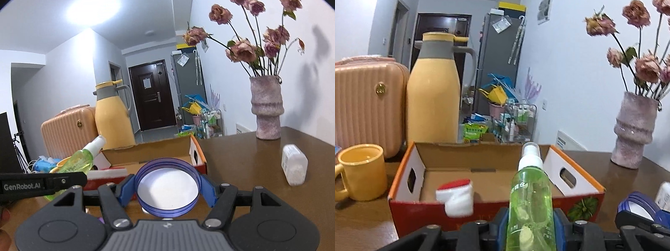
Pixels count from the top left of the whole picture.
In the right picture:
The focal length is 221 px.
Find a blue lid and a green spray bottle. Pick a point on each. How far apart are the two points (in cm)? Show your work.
Blue lid: at (641, 202), depth ≈ 21.8 cm
Green spray bottle: at (531, 212), depth ≈ 13.1 cm
Gap across the image ≈ 12.2 cm
Depth gap = 21.8 - 13.1 = 8.7 cm
Total distance = √(gap across the image² + depth gap²) = √(12.2² + 8.7²) = 15.0 cm
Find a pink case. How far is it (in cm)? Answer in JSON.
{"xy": [353, 104], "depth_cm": 37.2}
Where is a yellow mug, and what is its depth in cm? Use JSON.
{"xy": [360, 171], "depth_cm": 29.2}
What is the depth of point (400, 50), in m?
3.112
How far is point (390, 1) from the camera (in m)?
2.007
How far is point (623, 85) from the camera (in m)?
1.020
